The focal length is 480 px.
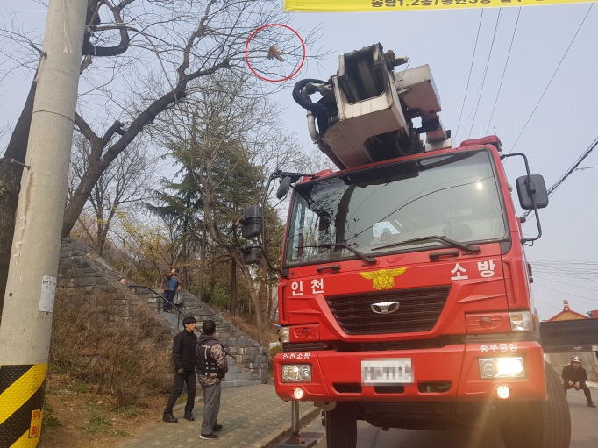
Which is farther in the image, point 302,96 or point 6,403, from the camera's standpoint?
point 302,96

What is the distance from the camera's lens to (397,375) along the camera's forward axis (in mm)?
3754

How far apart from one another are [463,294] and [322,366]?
1.32 meters

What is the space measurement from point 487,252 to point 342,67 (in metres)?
2.20

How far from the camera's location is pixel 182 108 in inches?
406

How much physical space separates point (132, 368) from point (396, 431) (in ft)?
14.6

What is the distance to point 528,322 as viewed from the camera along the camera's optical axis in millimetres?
3604

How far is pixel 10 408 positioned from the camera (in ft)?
10.1

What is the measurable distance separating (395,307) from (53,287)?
8.59 feet

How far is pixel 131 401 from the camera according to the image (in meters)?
7.56

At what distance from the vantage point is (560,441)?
161 inches

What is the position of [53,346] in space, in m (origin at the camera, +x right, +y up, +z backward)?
(-4.01, -2.00, -7.78)

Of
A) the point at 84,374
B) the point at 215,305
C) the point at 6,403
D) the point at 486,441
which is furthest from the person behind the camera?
the point at 215,305

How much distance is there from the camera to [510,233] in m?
3.93

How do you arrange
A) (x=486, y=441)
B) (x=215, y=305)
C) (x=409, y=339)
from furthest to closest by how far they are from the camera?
(x=215, y=305), (x=486, y=441), (x=409, y=339)

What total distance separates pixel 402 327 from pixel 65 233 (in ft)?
27.5

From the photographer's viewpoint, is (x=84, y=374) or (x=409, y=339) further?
(x=84, y=374)

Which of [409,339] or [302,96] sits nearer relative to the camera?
[409,339]

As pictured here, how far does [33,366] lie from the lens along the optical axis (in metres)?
3.20

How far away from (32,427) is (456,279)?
3.21 metres

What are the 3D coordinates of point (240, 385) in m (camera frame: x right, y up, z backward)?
(-1.58, -4.37, -12.92)

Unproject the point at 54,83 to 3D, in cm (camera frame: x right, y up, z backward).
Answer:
(-188, 108, -367)

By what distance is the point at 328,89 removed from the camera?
4.87 meters
